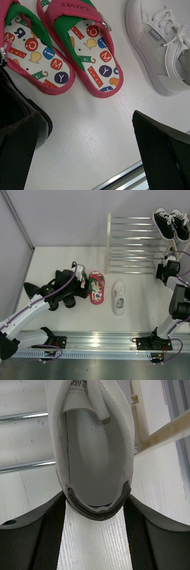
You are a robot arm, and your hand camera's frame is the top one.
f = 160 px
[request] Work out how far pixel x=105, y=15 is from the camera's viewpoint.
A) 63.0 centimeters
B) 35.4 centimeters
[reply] B
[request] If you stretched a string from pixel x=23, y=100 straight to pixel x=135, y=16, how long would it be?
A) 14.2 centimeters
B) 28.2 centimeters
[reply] B
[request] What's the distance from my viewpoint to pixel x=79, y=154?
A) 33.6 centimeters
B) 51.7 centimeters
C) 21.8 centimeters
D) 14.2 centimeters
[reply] A
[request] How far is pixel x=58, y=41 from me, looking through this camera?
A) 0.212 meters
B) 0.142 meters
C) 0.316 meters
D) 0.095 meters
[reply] C
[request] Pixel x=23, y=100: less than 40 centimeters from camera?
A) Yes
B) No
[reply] A
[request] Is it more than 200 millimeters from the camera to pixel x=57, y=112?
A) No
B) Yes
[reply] B
